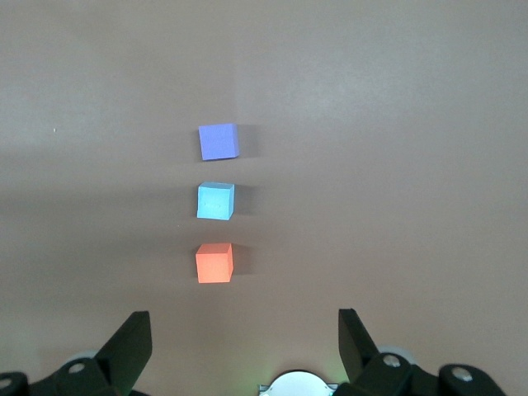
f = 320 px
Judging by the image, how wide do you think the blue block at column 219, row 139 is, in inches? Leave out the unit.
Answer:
2.6
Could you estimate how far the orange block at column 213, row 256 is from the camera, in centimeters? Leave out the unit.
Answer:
61.9
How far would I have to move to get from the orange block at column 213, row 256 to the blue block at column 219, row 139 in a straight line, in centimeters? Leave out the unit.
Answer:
22.2
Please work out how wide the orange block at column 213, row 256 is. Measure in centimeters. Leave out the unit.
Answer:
6.9
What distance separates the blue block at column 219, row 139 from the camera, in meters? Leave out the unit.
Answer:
0.573
